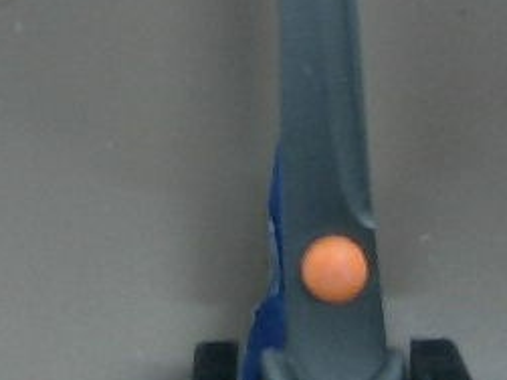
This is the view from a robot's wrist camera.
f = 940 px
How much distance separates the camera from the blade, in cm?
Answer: 14.4
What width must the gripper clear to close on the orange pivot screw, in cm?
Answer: 1.0
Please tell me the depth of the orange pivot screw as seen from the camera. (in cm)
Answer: 14.3
